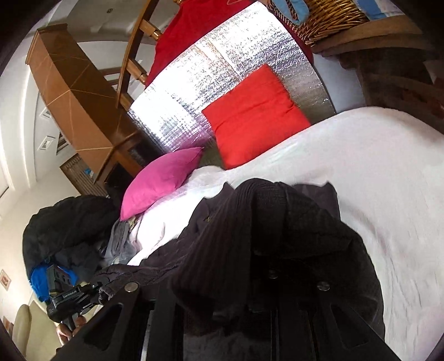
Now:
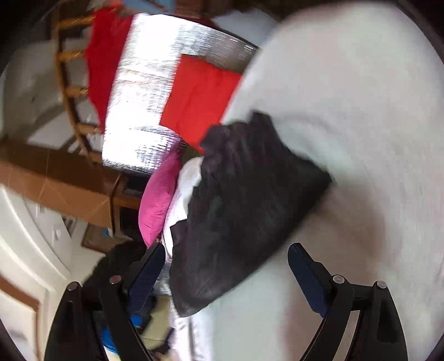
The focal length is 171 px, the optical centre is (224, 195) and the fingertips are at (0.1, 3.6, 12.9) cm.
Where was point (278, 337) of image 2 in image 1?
out of view
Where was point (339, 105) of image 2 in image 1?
[402, 240]
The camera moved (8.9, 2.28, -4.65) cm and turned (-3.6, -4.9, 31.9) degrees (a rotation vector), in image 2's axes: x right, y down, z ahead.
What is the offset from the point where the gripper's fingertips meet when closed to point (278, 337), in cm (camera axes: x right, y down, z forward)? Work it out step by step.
In image 1: out of view, so can't triangulate
Depth ≈ 12.4 cm
Right of the camera ≈ 5.5 cm
Down from the camera ≈ 14.6 cm
Offset = (right, down, depth) − fingertips = (5.5, 14.6, 12.4) − (0.1, 3.6, 12.9) = (5.4, 11.0, -0.5) cm
Between the fingers? no
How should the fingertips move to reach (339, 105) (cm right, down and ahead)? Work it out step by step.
In image 1: (402, 240)
Lens distortion: too large to triangulate
Depth ≈ 13.7 cm
Right of the camera ≈ 12.6 cm
Down from the camera ≈ -9.9 cm
Offset = (right, down, depth) − fingertips = (12.6, -9.9, 13.7) − (0.1, 3.6, 12.9) = (12.5, -13.5, 0.8) cm
Between the fingers? no
